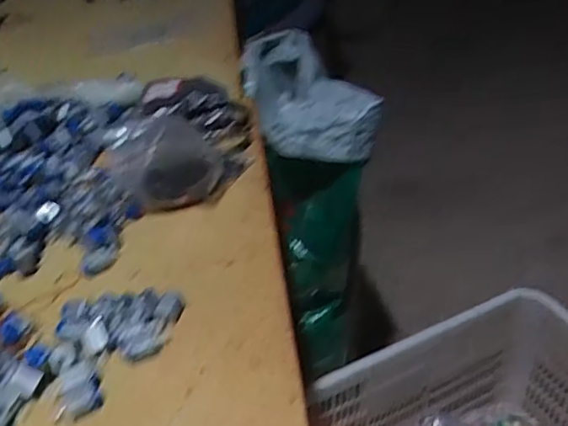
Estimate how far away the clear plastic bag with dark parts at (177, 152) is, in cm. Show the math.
Edges: (102, 140), (250, 140)
Actual size ≈ 18.2 cm
Size in pixels = 250 - 102 = 148 px
Focal length ≈ 570 px
Depth = focal length * actual size / size in pixels = 570 * 18.2 / 148 = 70.1 cm
